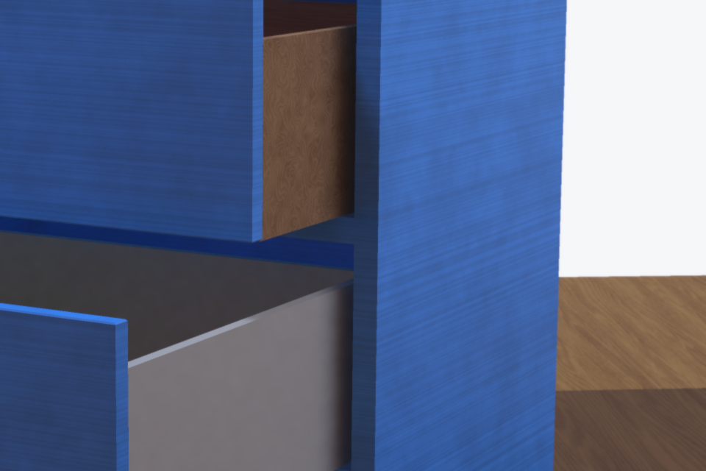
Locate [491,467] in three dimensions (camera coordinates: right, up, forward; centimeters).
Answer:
(10.2, -17.0, 155.4)

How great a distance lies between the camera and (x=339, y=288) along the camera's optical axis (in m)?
1.371

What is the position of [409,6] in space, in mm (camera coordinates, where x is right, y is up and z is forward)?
(37, 147, 1360)

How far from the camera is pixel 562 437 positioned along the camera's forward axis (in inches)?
84.97

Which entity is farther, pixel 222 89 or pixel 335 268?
pixel 335 268

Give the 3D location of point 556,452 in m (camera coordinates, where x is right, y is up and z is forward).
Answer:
(0.202, -0.215, 2.105)

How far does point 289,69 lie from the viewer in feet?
4.207

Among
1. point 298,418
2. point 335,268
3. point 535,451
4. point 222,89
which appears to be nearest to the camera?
point 222,89

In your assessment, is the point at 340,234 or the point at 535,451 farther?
the point at 535,451

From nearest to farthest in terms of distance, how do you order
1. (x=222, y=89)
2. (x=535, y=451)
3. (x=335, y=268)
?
1. (x=222, y=89)
2. (x=335, y=268)
3. (x=535, y=451)

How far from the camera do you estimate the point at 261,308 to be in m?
1.464

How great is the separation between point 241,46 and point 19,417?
252 mm

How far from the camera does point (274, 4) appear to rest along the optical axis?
1.590 metres

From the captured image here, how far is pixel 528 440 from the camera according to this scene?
5.300ft

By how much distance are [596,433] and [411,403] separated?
2.599 feet

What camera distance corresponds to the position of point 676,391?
2352mm

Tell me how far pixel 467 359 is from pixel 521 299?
10.0cm

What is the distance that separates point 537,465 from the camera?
1638 millimetres

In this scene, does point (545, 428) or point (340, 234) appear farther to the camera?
point (545, 428)

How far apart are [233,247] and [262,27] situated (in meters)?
0.546

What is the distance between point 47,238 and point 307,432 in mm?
298

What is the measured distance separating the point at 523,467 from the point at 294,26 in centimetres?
37.6

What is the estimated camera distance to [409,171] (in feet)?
4.537
